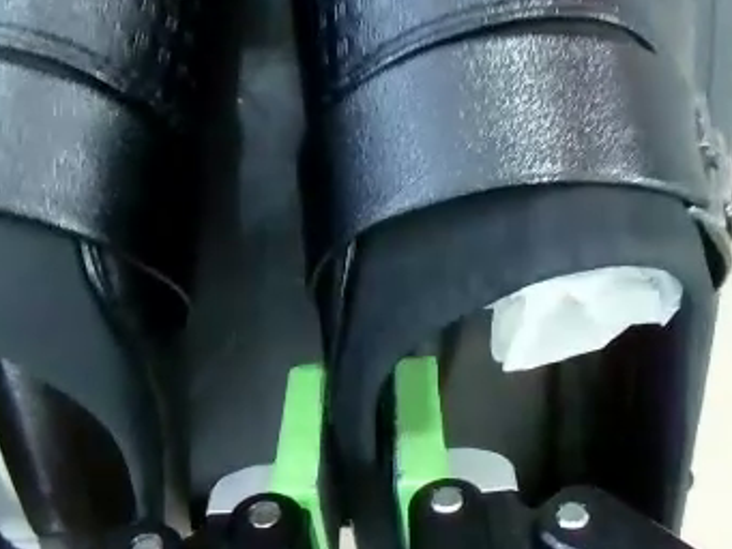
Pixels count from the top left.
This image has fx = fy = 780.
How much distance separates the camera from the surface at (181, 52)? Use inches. Roughly 4.9 in
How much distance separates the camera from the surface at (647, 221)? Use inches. Roughly 3.9 in
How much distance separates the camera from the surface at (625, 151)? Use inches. Roughly 3.9 in
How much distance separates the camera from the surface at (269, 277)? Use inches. Roughly 7.9 in
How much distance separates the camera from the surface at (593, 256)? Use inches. Roughly 3.8 in
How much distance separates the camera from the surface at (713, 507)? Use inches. Roughly 11.9 in
